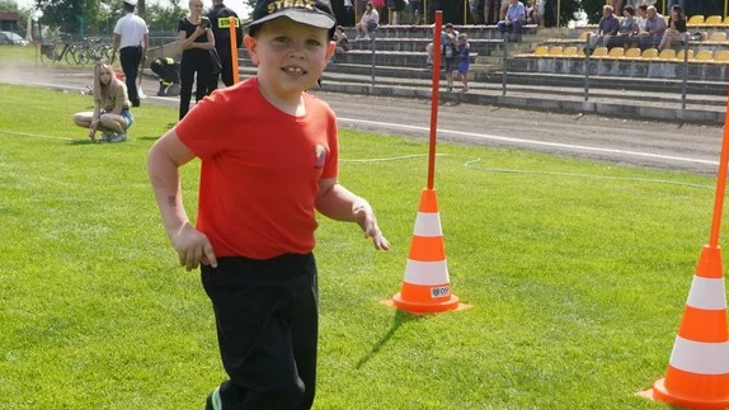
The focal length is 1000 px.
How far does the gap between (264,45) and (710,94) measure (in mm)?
20338

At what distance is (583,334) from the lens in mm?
5252

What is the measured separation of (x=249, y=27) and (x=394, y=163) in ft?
30.7

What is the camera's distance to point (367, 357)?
488 cm

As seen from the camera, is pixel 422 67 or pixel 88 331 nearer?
pixel 88 331

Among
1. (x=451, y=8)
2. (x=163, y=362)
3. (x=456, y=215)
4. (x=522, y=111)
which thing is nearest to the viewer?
(x=163, y=362)

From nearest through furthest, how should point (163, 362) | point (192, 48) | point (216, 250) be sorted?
point (216, 250) → point (163, 362) → point (192, 48)

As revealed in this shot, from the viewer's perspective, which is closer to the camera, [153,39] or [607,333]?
[607,333]

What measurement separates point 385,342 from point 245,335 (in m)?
2.07

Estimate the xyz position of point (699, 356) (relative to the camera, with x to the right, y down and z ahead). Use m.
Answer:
(1.44, 0.65, 4.26)

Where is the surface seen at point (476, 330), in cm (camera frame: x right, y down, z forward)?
(60, 68, 532)

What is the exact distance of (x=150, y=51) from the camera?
38.0 metres

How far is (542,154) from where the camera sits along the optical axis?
1415 cm

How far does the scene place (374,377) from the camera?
4.59m

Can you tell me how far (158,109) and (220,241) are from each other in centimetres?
1770

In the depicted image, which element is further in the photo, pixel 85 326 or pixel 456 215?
pixel 456 215

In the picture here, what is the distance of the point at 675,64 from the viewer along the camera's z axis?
22586 mm

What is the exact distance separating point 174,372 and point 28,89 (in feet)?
82.1

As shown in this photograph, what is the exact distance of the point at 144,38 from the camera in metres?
19.3

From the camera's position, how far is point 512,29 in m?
30.4

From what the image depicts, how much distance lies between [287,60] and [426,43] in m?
29.7

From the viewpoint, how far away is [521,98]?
23.1 metres

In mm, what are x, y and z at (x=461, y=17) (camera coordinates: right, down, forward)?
(3504, -6751, 36286)
